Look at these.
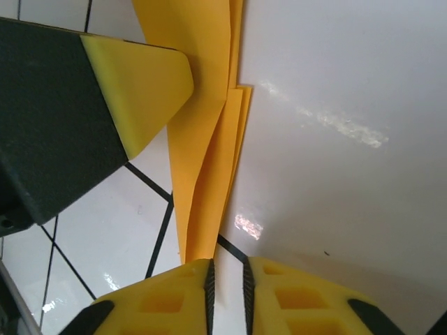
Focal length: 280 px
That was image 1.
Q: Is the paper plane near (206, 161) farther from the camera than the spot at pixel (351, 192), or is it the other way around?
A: paper plane near (206, 161)
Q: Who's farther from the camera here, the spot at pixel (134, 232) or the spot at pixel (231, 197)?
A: spot at pixel (134, 232)
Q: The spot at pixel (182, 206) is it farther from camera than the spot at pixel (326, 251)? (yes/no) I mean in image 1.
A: Yes.
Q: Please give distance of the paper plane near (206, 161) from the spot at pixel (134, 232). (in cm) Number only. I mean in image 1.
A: 6.7
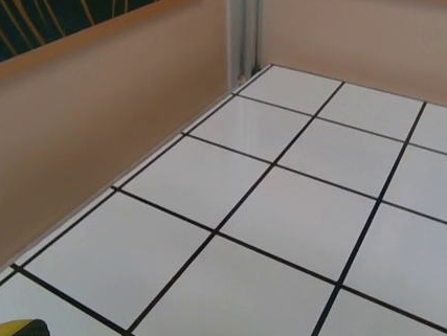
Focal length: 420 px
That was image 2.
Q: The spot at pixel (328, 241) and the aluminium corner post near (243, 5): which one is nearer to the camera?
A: spot at pixel (328, 241)
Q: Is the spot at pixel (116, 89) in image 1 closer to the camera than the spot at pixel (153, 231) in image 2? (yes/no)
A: Yes.
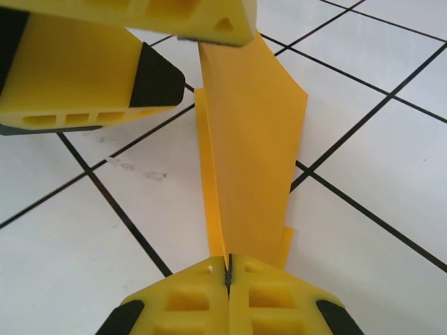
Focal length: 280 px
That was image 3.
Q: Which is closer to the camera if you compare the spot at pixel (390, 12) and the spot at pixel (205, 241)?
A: spot at pixel (205, 241)
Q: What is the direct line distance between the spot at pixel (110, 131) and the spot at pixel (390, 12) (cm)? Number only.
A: 29.8
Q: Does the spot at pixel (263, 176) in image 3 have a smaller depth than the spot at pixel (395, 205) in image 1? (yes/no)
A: No.
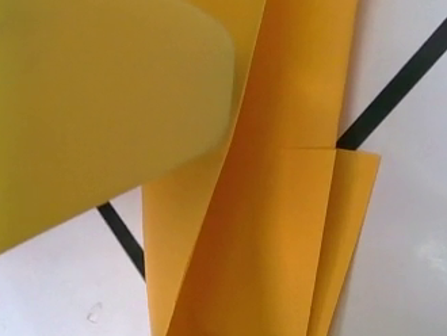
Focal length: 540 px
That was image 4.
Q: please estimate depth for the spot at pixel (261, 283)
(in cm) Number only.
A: 9.6
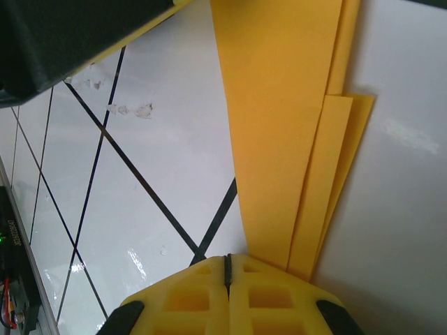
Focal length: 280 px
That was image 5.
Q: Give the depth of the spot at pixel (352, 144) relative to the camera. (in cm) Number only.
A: 6.8
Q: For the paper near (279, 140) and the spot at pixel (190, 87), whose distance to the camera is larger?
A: spot at pixel (190, 87)
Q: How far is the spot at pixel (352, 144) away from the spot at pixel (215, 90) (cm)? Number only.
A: 5.2
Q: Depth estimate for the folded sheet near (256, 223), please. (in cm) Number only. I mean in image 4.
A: 9.9
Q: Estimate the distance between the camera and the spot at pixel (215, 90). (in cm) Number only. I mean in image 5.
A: 10.0
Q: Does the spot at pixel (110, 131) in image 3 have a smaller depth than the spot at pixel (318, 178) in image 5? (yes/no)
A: No.
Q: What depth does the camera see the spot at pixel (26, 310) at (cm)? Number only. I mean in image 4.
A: 13.2
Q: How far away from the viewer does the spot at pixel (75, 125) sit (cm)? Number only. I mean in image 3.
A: 10.7
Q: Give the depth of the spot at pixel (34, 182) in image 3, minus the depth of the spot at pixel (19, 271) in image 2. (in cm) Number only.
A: -11.6
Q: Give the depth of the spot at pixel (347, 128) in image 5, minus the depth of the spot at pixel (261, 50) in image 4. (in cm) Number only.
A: -3.6
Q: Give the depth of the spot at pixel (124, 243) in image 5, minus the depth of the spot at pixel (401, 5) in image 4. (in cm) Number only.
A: 5.2
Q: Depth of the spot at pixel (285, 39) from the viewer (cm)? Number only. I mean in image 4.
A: 10.4
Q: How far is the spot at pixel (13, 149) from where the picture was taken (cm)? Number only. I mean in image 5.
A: 33.5
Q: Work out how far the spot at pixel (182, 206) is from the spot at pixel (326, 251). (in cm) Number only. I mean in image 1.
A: 6.1
